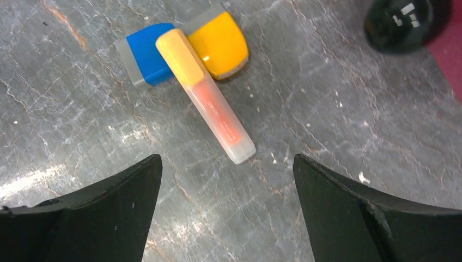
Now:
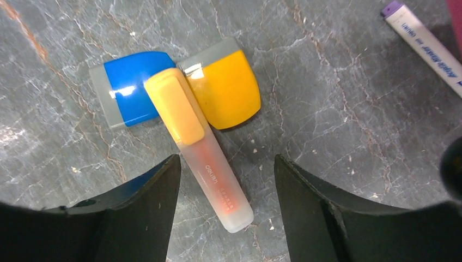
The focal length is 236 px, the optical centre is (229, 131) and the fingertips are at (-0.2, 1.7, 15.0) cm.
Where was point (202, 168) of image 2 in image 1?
[205, 104]
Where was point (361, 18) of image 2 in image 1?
out of view
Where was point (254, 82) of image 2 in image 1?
[241, 36]
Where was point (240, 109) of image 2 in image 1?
[232, 57]
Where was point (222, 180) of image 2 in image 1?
[223, 115]
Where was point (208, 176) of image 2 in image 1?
[210, 111]
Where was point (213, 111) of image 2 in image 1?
[210, 61]
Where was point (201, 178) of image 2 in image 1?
[205, 112]
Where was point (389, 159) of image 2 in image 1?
[373, 89]
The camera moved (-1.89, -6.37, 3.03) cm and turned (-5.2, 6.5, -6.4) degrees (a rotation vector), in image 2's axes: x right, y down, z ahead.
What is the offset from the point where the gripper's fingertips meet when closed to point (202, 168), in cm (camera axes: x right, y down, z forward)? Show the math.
Same point in image 1: (205, 104)
Lens distortion: small
Corrected for the turn = (205, 104) rotated by (5.2, -6.5, 6.4) degrees = (181, 77)
Shift in y = 77 − 168 = -91 px
Pixels from centre = 77 − 131 = -54 px
Depth = (focal length × move down − pixels from centre × move ahead) ÷ shift = (236 × (-6.37) − (-54) × 3.03) ÷ (-91) = (-1503.32 − (-163.62)) ÷ (-91) = -1339.7 ÷ (-91) = 14.7 cm
Right of the camera = (x − centre x) × depth ÷ focal length = (202 − 229) × 14.7 ÷ 236 = -1.7 cm
Down from the camera = (y − centre y) × depth ÷ focal length = (168 − 131) × 14.7 ÷ 236 = 2.3 cm
From the fingertips = (right, down, depth) − fingertips = (-1.7, 2.3, 14.7) − (-0.2, 1.7, 15.0) = (-1.5, 0.6, -0.3) cm
Would the fingertips close on that exact spot? yes
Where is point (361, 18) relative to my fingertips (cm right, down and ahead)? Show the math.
Same point in image 1: out of view, so can't triangulate
Depth ≈ 17.4 cm
Right of the camera ≈ 9.8 cm
Down from the camera ≈ -8.5 cm
From the fingertips = (right, down, depth) − fingertips = (9.8, -8.5, 17.4) − (-0.2, 1.7, 15.0) = (10.0, -10.2, 2.4) cm
Would the fingertips close on that exact spot? no
